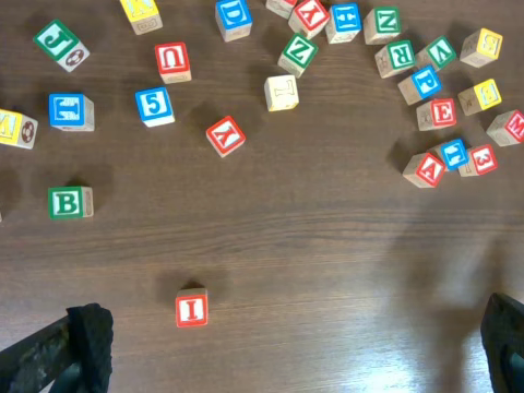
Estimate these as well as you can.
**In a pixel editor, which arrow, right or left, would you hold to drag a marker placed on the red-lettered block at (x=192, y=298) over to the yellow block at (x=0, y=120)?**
Left.

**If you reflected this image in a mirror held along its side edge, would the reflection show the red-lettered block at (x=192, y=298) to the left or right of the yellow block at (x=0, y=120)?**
Left.

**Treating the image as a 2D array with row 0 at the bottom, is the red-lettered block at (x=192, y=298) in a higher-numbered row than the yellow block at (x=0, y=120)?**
No.

